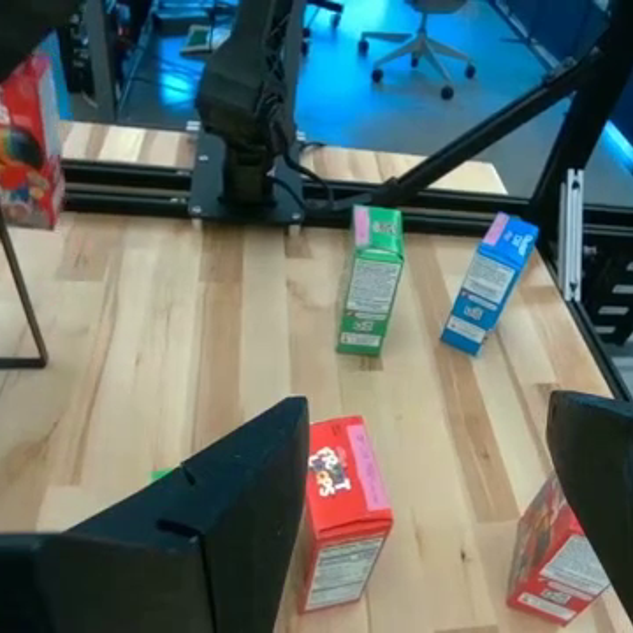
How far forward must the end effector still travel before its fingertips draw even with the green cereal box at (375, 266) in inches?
14.2
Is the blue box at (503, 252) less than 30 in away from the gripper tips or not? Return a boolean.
true
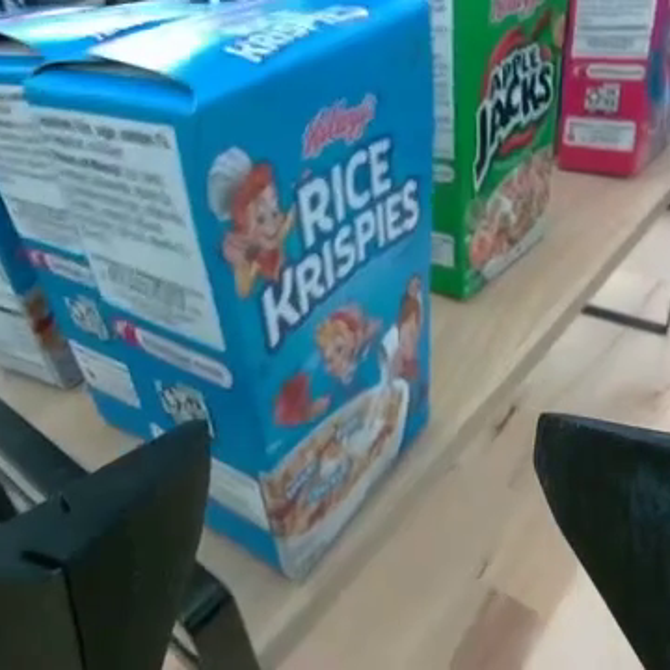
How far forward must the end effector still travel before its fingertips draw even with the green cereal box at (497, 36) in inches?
5.0
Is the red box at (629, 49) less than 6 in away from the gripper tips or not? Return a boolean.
false
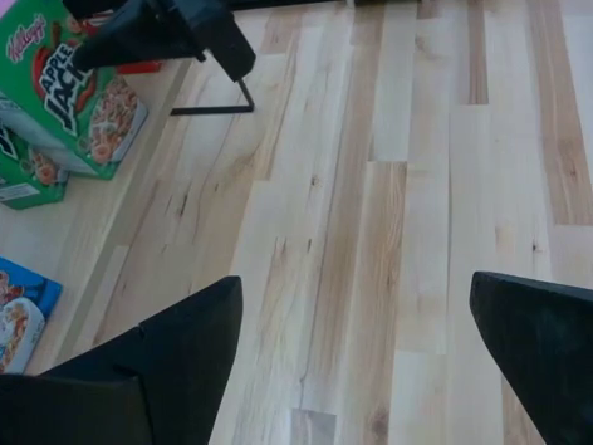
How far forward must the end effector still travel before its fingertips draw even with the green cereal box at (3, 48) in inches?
6.0
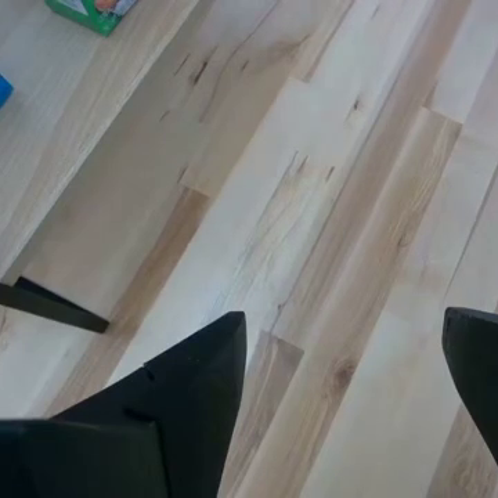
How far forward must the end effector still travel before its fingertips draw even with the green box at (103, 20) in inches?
7.6
